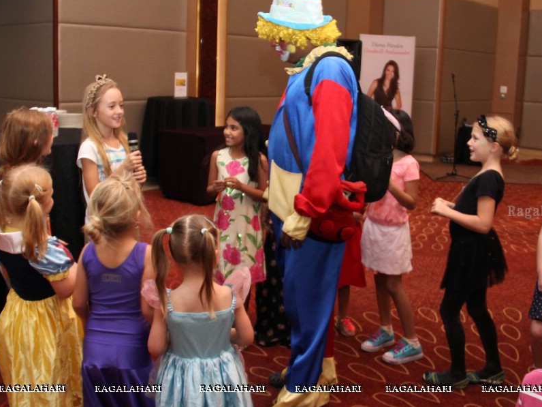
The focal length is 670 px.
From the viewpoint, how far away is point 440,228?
5.75 m

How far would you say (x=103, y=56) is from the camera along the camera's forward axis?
649cm

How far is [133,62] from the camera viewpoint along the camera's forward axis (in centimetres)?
678

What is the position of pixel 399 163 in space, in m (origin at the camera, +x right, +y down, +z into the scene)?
(0.58, -0.18, 3.01)

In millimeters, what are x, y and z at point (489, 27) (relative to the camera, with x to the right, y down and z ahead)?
(3484, -2796, 10572)

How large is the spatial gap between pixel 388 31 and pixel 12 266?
8.33 m

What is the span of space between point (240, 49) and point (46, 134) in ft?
17.8

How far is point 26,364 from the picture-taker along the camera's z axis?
218 centimetres

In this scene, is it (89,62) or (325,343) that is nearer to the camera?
(325,343)

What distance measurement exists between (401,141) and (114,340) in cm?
159

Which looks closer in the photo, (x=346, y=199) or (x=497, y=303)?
(x=346, y=199)

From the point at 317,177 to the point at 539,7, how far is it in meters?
9.69

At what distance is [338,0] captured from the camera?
919cm

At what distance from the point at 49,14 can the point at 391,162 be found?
15.9 feet

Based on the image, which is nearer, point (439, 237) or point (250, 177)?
point (250, 177)

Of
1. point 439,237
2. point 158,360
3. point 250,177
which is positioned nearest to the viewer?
point 158,360

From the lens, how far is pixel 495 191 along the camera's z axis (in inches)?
100

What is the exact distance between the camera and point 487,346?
2.78 metres

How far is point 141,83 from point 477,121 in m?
4.84

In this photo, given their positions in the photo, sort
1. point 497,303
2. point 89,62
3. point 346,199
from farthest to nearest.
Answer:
point 89,62
point 497,303
point 346,199

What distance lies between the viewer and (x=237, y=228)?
304 centimetres

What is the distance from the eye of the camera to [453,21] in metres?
9.54

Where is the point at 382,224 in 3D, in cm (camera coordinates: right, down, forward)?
(51, 10, 309)
